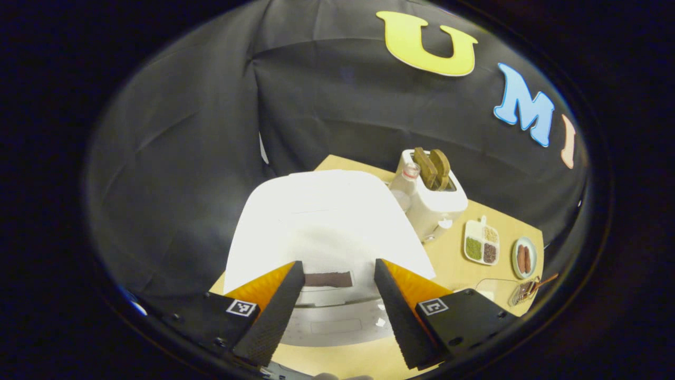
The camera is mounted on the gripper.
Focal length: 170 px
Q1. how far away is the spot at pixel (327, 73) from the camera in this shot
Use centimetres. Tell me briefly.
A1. Approximately 36.3 centimeters.

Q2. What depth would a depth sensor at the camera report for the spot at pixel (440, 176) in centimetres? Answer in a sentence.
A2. The spot at pixel (440, 176) sits about 34.4 centimeters away.

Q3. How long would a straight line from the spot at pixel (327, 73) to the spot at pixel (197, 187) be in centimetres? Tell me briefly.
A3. About 60.9 centimeters.

